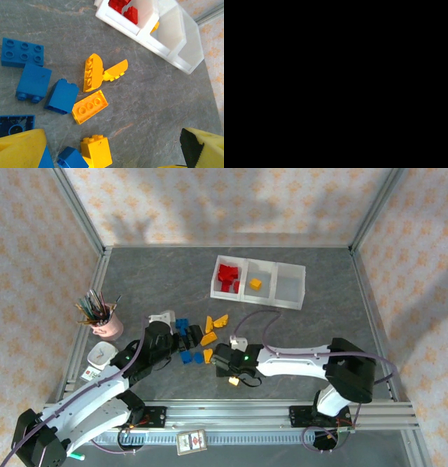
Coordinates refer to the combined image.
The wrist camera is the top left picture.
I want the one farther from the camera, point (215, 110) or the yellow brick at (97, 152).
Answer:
Point (215, 110).
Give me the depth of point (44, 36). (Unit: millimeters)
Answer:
225 millimeters.
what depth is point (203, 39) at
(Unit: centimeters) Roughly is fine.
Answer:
74 centimeters.
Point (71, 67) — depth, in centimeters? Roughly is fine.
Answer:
24 centimeters.
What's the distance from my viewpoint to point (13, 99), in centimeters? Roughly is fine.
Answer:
18 centimeters.
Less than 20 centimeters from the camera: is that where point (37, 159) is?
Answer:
Yes.
